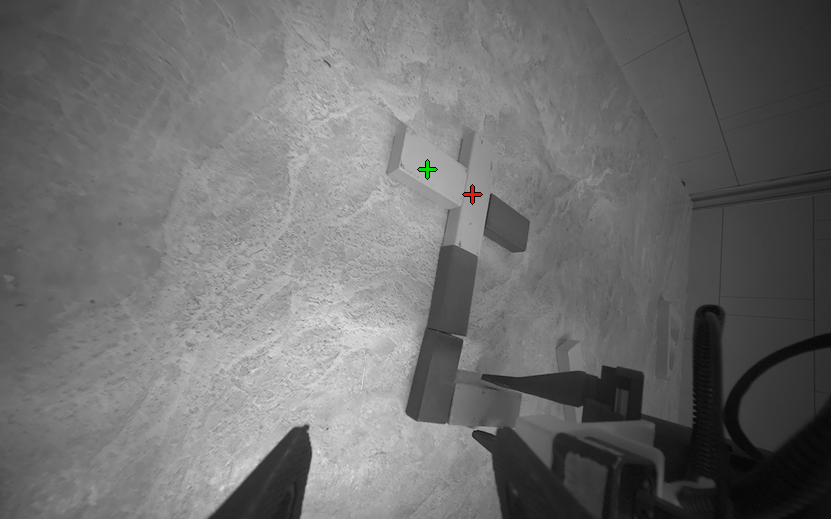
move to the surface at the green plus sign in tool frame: 1.6 cm to the right, then 5.7 cm up, then 14.6 cm forward.
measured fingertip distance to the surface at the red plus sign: 17.7 cm.
